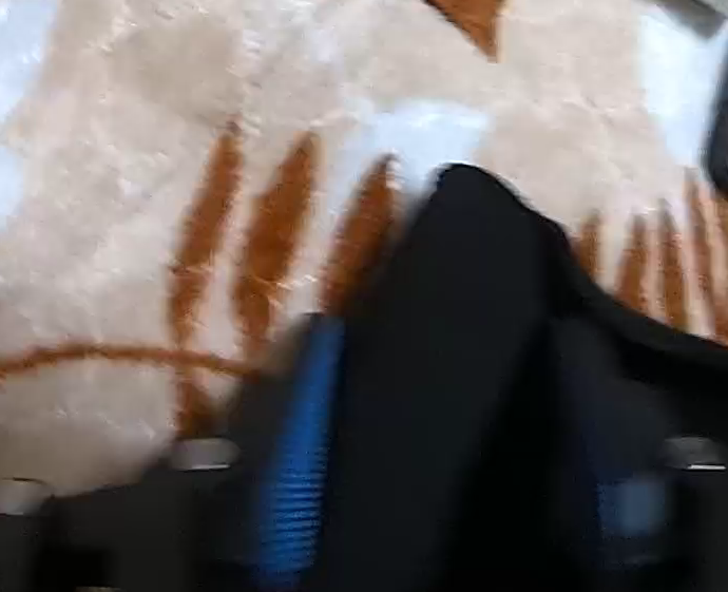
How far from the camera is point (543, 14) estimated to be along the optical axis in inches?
6.47

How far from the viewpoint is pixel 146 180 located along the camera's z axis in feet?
0.429

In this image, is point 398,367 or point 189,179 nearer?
point 398,367

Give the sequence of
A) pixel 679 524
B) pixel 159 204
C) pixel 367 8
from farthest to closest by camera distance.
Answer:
pixel 367 8
pixel 159 204
pixel 679 524

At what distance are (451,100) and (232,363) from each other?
80 mm

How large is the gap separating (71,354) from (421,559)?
0.073 meters

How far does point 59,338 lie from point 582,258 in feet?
0.373

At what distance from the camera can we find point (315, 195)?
137 mm

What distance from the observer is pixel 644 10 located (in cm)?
17.2

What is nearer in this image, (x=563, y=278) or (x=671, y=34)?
(x=563, y=278)

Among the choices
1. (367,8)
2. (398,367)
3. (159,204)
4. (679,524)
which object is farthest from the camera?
(367,8)

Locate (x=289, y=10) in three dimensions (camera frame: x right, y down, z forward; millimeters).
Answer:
(-20, -69, 148)

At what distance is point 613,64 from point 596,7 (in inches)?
0.83

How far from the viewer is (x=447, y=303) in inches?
4.54

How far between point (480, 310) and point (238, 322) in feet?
0.153

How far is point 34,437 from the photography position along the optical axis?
4.34 inches

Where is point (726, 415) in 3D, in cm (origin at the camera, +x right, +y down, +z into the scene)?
(7.0, 2.7, 11.3)

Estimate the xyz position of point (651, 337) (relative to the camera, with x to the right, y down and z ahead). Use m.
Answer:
(0.056, 0.010, 0.121)

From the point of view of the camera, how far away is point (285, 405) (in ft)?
0.314

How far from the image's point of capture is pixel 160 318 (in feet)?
0.406

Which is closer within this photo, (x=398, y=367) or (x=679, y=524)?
(x=679, y=524)

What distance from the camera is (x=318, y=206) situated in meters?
0.137

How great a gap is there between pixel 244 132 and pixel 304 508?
88mm
